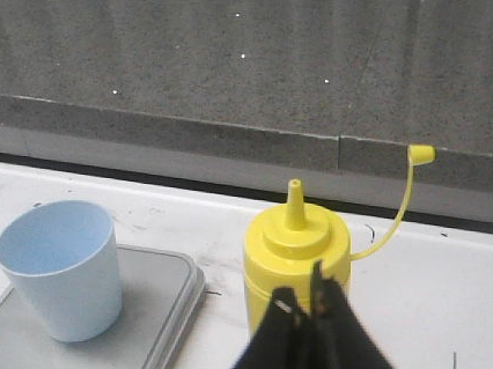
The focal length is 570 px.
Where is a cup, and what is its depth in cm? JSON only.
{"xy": [58, 252], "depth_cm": 41.5}
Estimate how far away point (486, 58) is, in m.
0.67
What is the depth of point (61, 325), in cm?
39.3
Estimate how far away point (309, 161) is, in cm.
55.4
